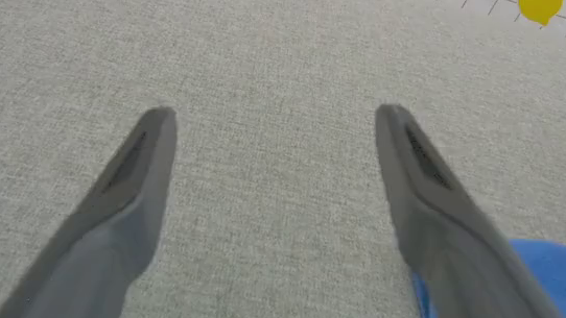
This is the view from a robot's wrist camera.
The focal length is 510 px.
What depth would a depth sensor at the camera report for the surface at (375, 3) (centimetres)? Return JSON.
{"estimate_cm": 35.0}
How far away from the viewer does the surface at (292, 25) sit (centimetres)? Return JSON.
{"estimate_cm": 29.4}
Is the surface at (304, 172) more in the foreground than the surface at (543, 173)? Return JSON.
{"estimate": true}
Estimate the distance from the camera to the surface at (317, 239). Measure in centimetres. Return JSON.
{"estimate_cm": 19.5}
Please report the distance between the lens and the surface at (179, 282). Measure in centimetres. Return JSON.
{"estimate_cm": 17.1}
